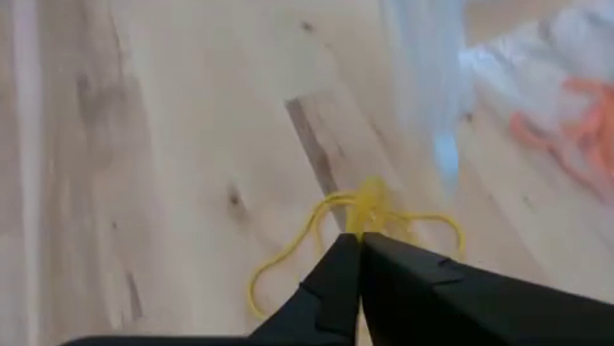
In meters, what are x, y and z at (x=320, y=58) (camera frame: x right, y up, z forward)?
(0.010, 0.080, 0.289)

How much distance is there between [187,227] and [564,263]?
20.6 centimetres

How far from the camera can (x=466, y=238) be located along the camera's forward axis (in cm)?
21.9

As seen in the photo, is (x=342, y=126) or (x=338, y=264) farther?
(x=342, y=126)

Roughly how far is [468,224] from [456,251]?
0.057 ft

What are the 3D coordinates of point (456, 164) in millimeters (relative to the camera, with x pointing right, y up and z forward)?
(88, 5, 240)

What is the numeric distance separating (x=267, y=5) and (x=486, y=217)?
22.1cm

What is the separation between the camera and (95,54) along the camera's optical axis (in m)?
0.317

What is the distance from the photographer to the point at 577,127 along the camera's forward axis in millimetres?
241

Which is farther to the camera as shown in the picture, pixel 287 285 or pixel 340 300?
pixel 287 285

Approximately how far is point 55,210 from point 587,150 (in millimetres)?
321

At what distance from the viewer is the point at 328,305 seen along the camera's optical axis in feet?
0.208

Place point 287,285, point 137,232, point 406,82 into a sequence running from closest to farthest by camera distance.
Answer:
point 287,285
point 137,232
point 406,82

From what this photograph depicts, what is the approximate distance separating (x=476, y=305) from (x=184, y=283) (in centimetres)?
19.7

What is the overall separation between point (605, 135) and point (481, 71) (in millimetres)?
82

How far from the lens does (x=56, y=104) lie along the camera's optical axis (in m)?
0.298

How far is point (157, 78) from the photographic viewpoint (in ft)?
0.979

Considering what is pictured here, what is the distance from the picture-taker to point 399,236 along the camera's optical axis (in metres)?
0.224

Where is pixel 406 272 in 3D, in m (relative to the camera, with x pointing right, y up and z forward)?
(0.018, -0.018, 0.074)

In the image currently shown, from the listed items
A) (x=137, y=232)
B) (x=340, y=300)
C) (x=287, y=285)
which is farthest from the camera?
(x=137, y=232)

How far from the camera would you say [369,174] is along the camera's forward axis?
0.243m

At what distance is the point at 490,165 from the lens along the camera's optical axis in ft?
0.776

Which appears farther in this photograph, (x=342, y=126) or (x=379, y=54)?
(x=379, y=54)
